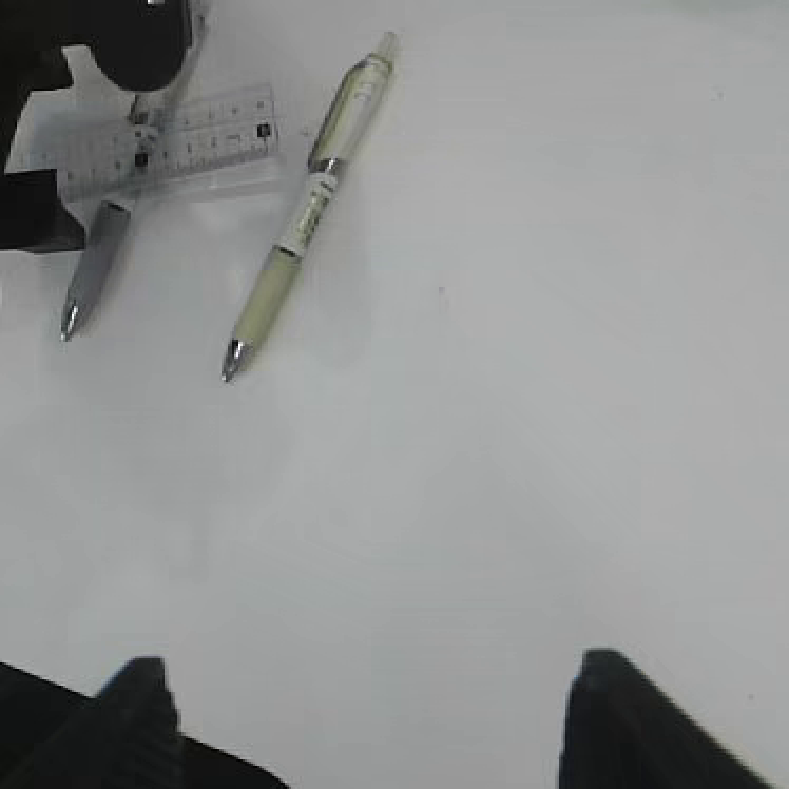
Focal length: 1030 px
The side-to-side move that centers the gripper on the ruler located at x=205, y=136 is 0.056 m left.
In image space, the end effector points at the white pen located at x=363, y=83 after moving up.
To be level with the white pen located at x=363, y=83, the gripper must still advance 0.321 m.
